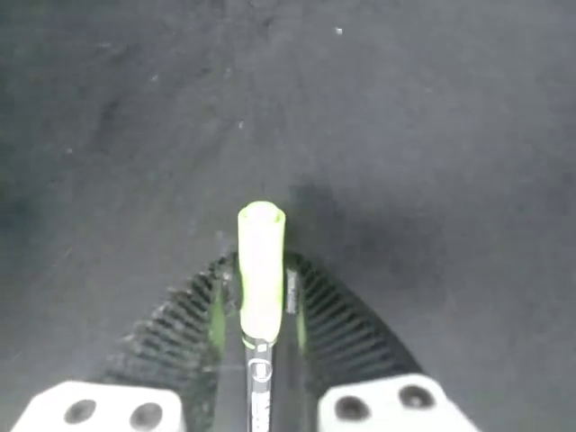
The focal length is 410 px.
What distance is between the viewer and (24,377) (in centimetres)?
17.3

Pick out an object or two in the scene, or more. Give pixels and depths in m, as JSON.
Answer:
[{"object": "lime-tipped pen", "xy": [261, 233], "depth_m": 0.111}]

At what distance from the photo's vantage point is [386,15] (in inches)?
4.04

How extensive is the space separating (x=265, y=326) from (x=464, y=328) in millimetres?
74

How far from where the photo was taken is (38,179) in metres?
0.130

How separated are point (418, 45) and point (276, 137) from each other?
45 millimetres

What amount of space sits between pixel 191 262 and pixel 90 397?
67 millimetres

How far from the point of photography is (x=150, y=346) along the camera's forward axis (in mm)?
91

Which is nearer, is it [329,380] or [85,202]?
[329,380]

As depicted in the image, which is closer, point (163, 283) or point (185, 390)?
point (185, 390)

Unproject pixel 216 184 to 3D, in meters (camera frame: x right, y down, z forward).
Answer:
(-0.021, -0.008, 0.128)

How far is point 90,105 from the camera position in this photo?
118mm

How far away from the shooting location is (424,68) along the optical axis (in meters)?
0.108

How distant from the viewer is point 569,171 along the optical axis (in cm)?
12.0

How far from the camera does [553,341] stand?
0.486 ft

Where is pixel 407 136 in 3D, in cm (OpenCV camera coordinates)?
(3.6, -2.2, 11.7)
